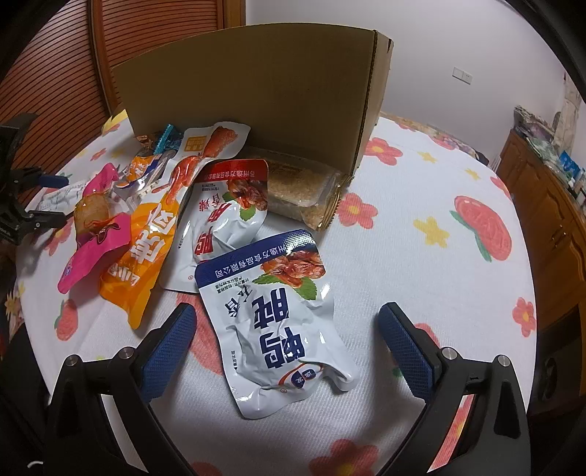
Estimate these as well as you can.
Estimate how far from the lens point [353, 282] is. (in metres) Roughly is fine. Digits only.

0.13

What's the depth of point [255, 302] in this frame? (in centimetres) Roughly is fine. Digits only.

10

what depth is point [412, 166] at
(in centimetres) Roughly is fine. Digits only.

20

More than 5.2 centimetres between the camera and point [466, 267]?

Yes.

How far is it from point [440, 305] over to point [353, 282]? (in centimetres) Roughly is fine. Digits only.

6

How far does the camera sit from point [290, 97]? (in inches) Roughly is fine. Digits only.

5

